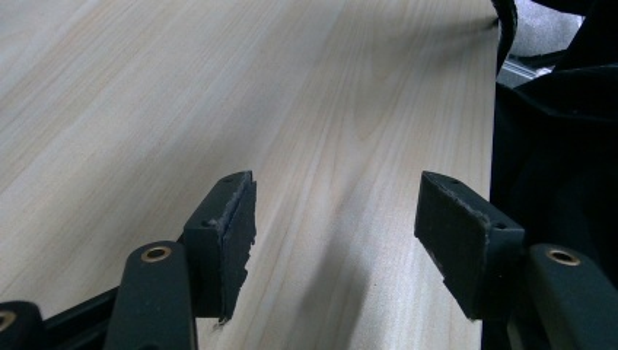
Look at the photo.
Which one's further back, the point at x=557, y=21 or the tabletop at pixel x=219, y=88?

The point at x=557, y=21

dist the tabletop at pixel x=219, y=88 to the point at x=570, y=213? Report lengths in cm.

23 centimetres

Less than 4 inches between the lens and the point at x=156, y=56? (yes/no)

No

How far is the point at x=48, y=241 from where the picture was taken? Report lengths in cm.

11 centimetres

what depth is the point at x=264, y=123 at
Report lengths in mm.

153 millimetres

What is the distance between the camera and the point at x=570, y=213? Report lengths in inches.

8 inches

